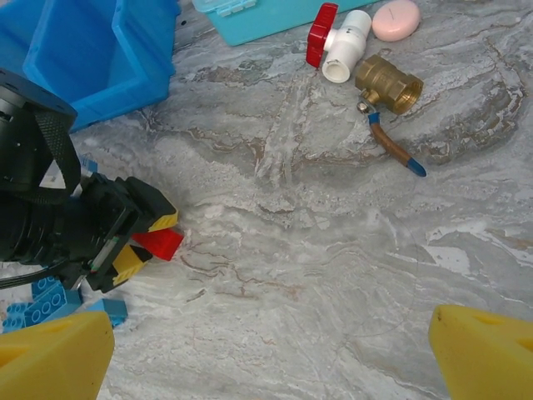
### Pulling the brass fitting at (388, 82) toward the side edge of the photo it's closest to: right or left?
Right.

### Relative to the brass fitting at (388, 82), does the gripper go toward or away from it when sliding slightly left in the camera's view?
Away from.

